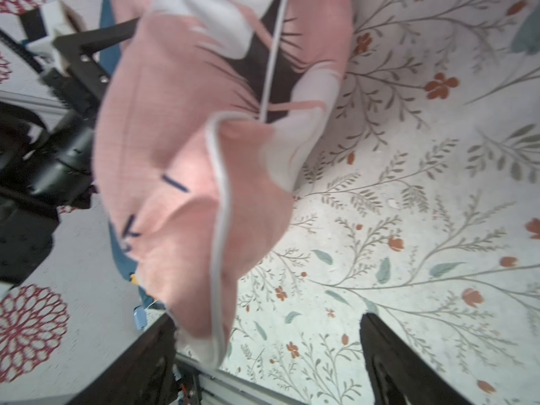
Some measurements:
point x=3, y=266 vs point x=20, y=312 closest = point x=3, y=266
estimated depth of point x=195, y=61 (centimetres) = 11
depth of point x=173, y=68 (centimetres) = 11
farther one between point x=382, y=217 and point x=399, y=367 = point x=382, y=217
